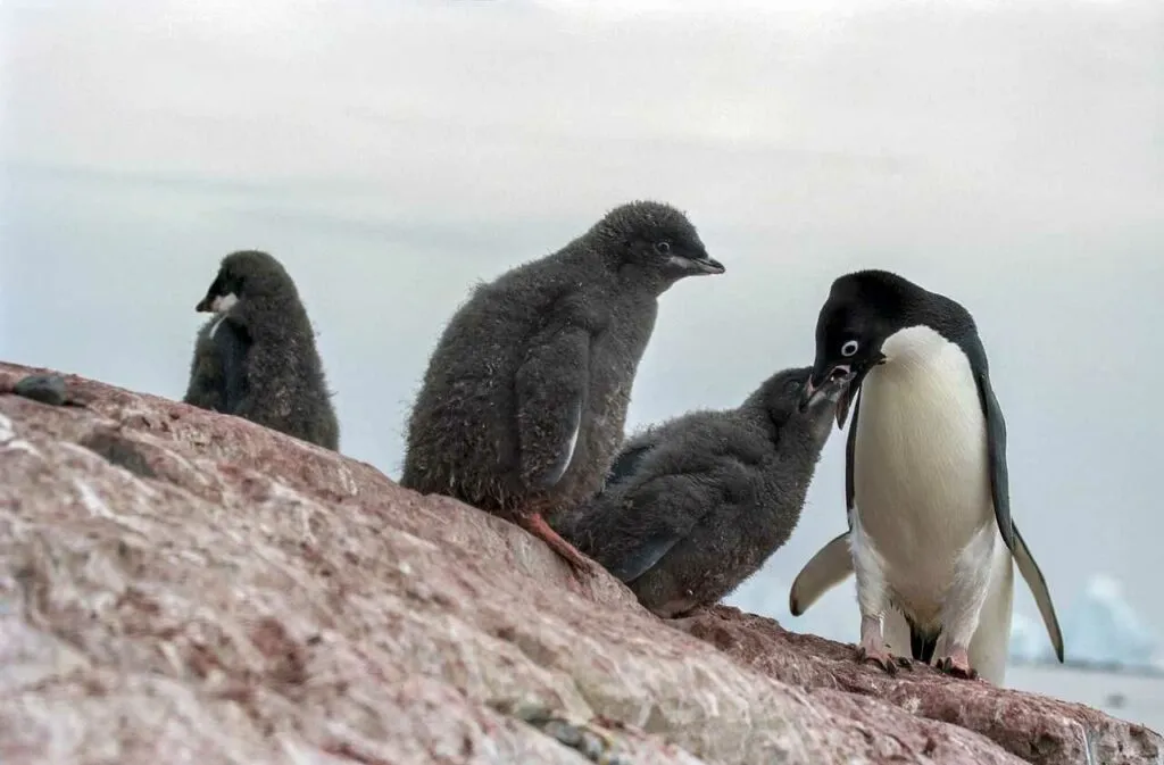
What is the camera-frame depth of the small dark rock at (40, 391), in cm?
551.2
